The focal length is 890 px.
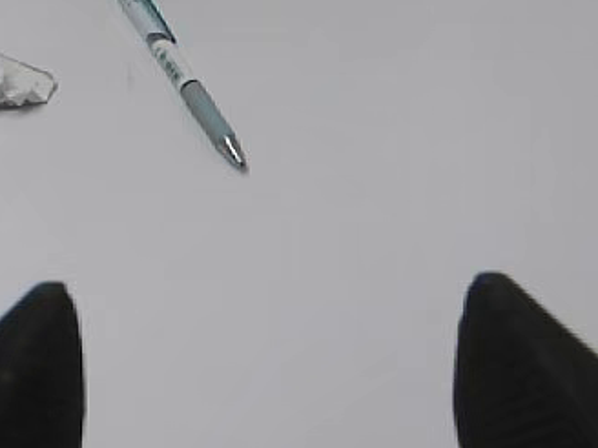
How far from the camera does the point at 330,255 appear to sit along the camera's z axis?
15.72 inches

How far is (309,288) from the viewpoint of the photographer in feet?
1.276

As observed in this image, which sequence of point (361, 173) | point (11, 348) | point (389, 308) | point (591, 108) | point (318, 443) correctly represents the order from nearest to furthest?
1. point (11, 348)
2. point (318, 443)
3. point (389, 308)
4. point (361, 173)
5. point (591, 108)

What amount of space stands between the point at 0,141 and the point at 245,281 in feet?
0.449

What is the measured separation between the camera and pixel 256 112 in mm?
442

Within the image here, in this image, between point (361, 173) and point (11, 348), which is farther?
point (361, 173)

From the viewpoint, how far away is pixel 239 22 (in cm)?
47.5

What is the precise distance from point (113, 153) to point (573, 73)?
0.801 feet

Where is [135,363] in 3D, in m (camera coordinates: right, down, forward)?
(-0.066, 0.056, 0.364)

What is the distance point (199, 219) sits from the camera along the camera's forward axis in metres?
0.404

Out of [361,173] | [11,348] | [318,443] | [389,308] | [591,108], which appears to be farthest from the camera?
[591,108]

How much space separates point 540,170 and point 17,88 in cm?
25.9

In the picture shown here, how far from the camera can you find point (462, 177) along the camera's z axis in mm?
430

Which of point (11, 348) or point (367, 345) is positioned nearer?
point (11, 348)

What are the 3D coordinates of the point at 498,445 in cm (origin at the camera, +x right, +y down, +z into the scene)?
(2.3, 2.6, 10.7)

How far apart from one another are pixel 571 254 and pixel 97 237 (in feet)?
0.698

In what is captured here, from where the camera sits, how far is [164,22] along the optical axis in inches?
18.32

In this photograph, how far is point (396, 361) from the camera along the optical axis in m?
0.374

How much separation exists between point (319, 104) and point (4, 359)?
0.363 m

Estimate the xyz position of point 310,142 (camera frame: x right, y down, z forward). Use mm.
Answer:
(6, -40, 433)

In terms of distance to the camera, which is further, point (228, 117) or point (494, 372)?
point (228, 117)

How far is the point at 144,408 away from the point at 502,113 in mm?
230

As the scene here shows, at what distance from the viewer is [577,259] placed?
1.342ft
